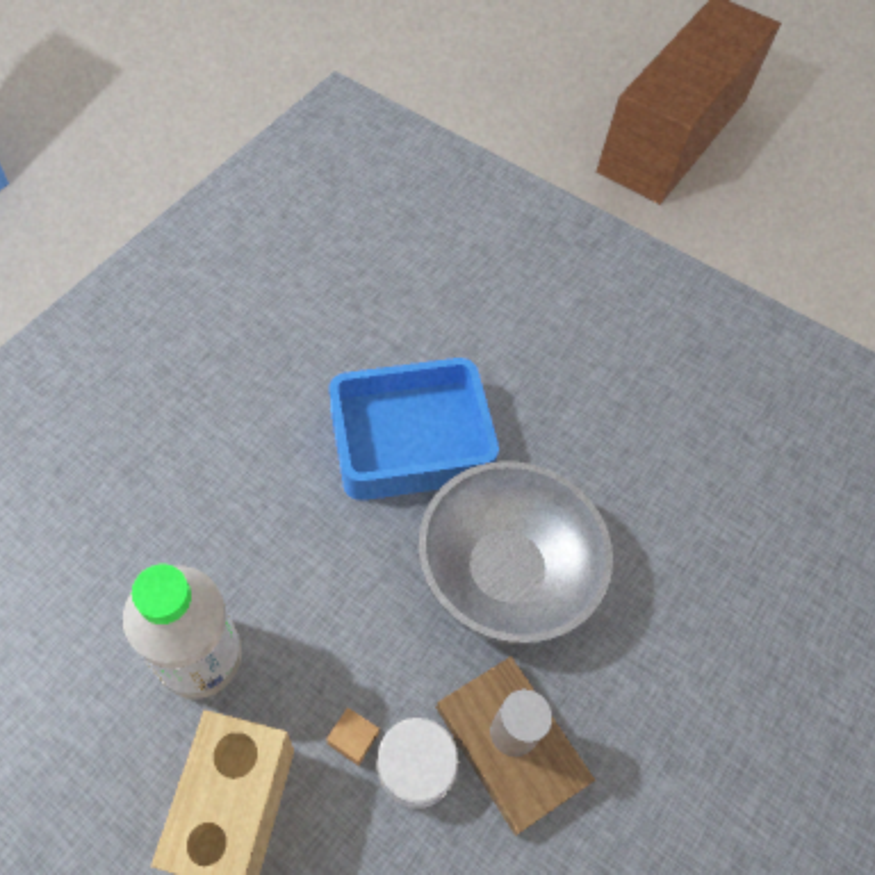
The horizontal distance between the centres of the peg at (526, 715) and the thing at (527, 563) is 4.6 inches.
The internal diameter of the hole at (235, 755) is 1.0 inches.
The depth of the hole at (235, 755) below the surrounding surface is 0.9 inches.
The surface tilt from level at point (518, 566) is 0 deg.
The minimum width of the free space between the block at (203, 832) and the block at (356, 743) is 0.8 inches.
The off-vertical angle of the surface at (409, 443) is 90 deg.
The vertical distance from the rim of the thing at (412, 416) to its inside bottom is 1.0 inches.
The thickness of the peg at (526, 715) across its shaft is 1.1 inches.
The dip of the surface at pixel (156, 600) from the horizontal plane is 0 deg.
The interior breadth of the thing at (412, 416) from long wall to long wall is 3.1 inches.
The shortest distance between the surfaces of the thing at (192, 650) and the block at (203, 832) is 0.9 inches.
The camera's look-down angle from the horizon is 60 deg.
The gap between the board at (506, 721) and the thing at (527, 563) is 0.3 inches.
